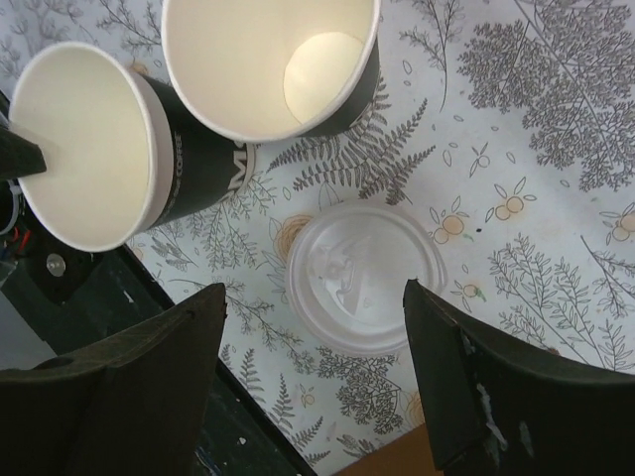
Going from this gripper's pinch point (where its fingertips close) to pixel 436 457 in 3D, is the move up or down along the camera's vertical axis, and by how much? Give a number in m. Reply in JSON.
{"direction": "down", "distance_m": 0.042}

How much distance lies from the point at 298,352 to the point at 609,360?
196 mm

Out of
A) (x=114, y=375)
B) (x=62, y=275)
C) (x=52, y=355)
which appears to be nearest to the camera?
(x=114, y=375)

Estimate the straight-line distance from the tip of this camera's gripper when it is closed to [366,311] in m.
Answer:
0.101

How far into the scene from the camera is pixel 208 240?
0.288 meters

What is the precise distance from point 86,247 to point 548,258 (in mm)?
248

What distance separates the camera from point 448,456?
3.92 inches

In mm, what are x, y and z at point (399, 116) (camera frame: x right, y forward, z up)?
(50, 239, 77)

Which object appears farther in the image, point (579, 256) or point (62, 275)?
point (62, 275)

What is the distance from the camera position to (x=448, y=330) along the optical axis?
0.099m

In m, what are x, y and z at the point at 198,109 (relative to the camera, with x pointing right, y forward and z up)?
(-0.047, 0.155, 0.053)

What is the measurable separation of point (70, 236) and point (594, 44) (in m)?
0.285

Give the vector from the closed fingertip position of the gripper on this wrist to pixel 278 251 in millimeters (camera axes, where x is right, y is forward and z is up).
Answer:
(-26, 126, 13)

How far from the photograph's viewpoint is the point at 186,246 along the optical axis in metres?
0.294

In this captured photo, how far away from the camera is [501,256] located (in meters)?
0.236

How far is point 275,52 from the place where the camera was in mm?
227

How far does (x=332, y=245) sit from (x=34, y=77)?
0.171 m

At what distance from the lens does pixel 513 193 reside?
0.229 meters

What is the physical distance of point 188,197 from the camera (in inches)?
7.97

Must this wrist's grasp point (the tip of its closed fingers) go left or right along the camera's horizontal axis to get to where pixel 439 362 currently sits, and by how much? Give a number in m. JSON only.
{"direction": "right", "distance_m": 0.035}

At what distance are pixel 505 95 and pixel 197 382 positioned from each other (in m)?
0.218

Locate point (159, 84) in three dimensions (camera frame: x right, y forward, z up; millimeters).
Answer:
(-72, 174, 71)

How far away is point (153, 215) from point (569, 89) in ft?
0.750

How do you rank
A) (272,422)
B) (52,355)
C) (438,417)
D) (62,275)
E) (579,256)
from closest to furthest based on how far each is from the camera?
(438,417)
(579,256)
(272,422)
(62,275)
(52,355)

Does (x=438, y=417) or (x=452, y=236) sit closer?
(x=438, y=417)

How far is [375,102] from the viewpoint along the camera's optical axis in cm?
24.1
